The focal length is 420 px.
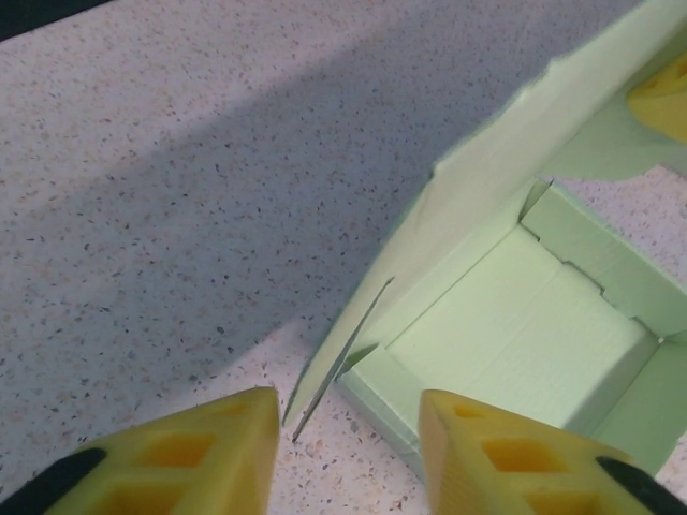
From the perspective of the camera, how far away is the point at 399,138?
0.915 feet

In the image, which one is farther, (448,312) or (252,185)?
(252,185)

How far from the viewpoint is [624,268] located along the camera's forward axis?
229mm

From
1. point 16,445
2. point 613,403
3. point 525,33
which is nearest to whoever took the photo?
point 16,445

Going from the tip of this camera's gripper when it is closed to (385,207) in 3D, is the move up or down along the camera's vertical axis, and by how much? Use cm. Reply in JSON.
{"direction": "up", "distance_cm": 6.4}

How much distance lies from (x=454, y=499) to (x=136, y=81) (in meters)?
0.314

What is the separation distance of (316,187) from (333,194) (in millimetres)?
12

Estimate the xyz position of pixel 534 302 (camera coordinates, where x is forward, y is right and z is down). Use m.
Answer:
(0.237, 0.108, 0.026)

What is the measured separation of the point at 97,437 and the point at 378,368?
0.444ft

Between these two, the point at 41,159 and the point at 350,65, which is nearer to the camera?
the point at 41,159

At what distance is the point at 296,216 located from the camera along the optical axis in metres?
0.249

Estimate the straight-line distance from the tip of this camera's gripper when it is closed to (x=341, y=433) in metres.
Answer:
0.120

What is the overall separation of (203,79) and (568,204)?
0.248 metres

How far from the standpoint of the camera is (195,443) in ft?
0.230

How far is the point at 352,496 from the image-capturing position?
0.627ft

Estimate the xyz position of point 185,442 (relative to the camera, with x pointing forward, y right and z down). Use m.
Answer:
(0.070, -0.027, 0.032)

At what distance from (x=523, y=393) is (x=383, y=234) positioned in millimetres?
114

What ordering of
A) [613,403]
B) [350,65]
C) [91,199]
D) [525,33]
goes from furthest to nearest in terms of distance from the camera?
[525,33] → [350,65] → [91,199] → [613,403]

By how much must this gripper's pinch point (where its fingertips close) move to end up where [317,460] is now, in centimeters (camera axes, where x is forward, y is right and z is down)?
(10.3, -1.4, 6.2)

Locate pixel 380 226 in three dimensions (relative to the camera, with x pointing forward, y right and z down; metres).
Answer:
(0.251, 0.022, -0.018)

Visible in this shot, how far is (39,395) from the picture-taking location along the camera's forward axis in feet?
0.652

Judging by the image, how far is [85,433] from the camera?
0.193 metres

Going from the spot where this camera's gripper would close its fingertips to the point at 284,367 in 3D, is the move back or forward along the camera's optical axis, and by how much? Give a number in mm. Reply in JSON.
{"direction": "forward", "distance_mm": 120}

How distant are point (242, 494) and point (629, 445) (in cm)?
20.7

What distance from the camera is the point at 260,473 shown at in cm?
7.9

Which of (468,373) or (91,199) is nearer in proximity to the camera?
(468,373)

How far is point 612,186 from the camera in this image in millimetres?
275
